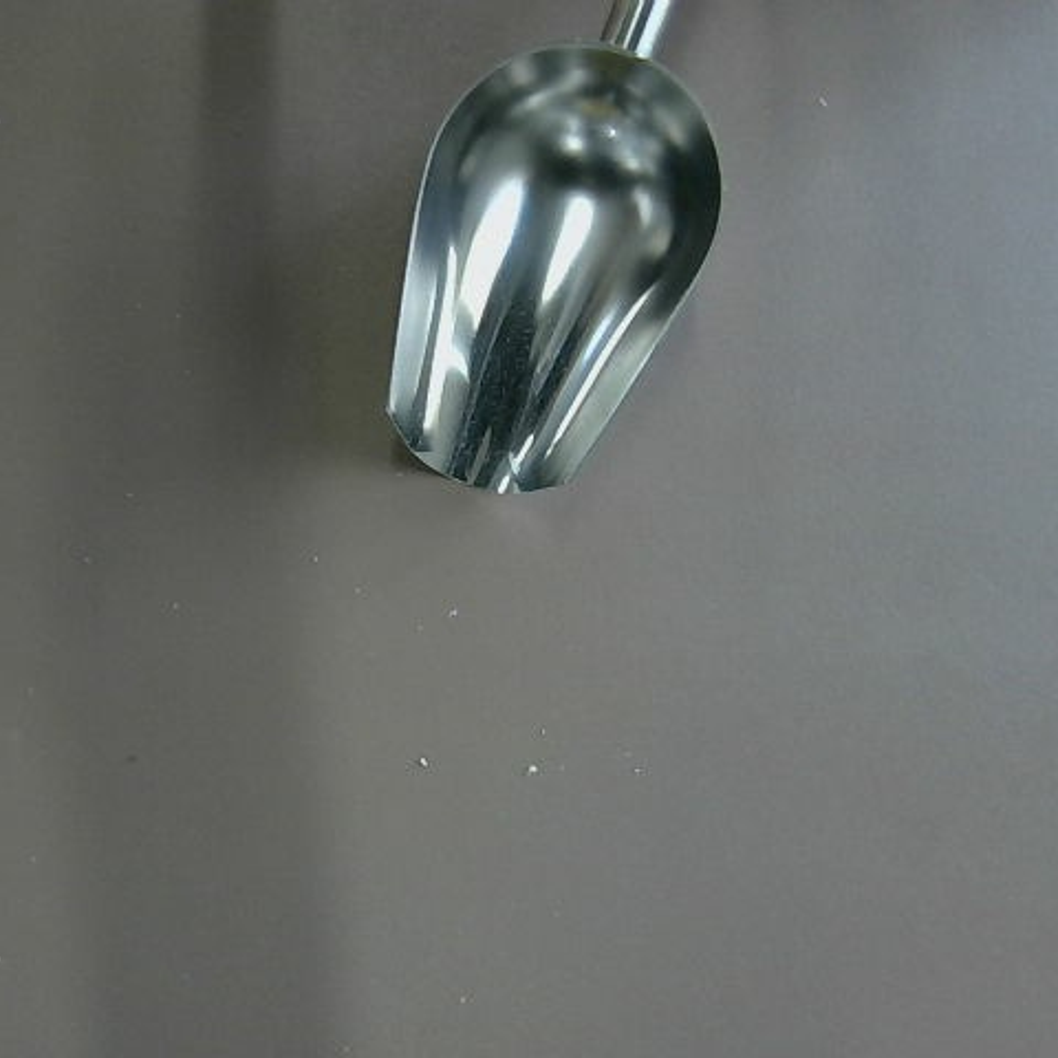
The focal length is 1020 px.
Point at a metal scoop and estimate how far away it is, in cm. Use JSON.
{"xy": [569, 197], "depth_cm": 34.1}
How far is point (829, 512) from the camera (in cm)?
36.9
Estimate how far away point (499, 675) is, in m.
0.371
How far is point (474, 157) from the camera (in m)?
0.341
